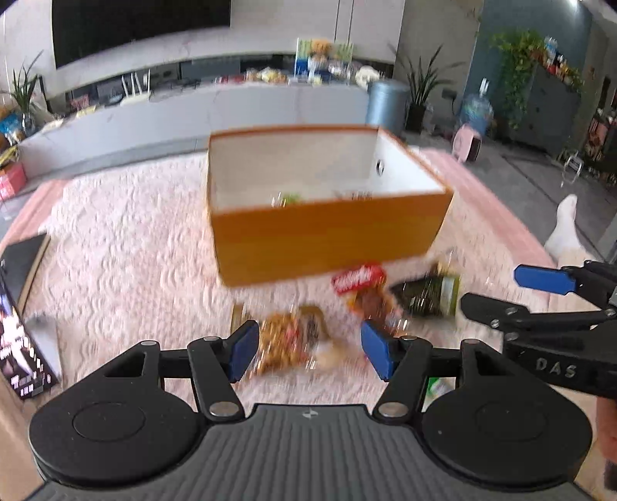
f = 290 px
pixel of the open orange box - [328, 239]
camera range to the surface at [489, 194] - 569 millimetres
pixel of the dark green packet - [428, 296]
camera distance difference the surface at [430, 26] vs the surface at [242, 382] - 1194 millimetres
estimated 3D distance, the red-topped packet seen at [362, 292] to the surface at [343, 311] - 32 millimetres
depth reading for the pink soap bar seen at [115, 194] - no pink soap bar visible
